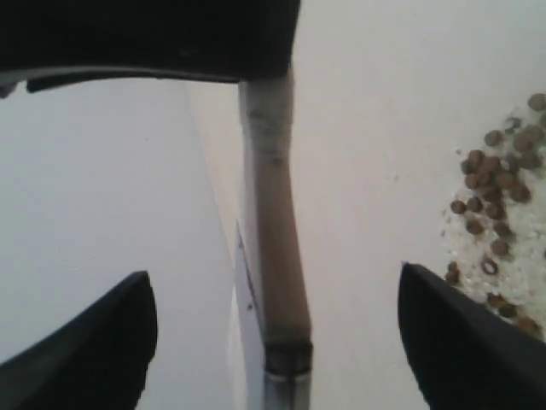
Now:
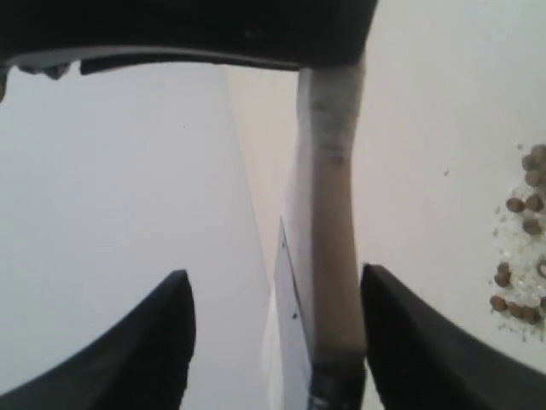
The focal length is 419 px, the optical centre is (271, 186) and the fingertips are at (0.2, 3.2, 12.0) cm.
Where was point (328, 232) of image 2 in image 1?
[271, 225]
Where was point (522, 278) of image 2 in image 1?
[469, 276]
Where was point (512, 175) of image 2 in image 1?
[453, 179]
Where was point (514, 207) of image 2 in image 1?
[457, 209]
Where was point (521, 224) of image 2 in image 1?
[465, 224]
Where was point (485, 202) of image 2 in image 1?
[431, 204]
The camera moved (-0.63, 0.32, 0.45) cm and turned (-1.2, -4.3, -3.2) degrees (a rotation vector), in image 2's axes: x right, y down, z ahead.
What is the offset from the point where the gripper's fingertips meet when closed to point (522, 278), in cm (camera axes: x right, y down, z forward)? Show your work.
Match in image 1: (469, 276)
Lens distortion: small
Corrected for the turn = (469, 276) rotated by (1.2, 4.3, 3.2) degrees = (503, 282)
Disparity in x = 503 - 522 = -19 px
Pixels from centre = 503 - 271 = 232 px
Depth = (focal length * move right - pixels from centre * move ahead) / disparity = (419 * (-0.63) - 232 * 0.45) / (-19) = (-263.97 - 104.4) / (-19) = -368.37 / (-19) = 19.4 cm
Right of the camera = (x - centre x) * depth / focal length = (522 - 271) * 19.4 / 419 = 11.6 cm
Down from the camera = (y - centre y) * depth / focal length = (278 - 186) * 19.4 / 419 = 4.3 cm
From the fingertips = (right, down, depth) - fingertips = (11.6, 4.3, 19.4) - (0.2, 3.2, 12.0) = (11.4, 1.1, 7.4) cm
Would closing now pinch that exact spot? no
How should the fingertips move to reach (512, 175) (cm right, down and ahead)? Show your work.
Match in image 1: (453, 179)
Lens distortion: small, but the shift is too small to rely on once the turn is undone
Depth ≈ 20.8 cm
Right of the camera ≈ 11.8 cm
Down from the camera ≈ -0.5 cm
From the fingertips = (right, down, depth) - fingertips = (11.8, -0.5, 20.8) - (0.2, 3.2, 12.0) = (11.6, -3.7, 8.8) cm
Would closing now pinch that exact spot? no
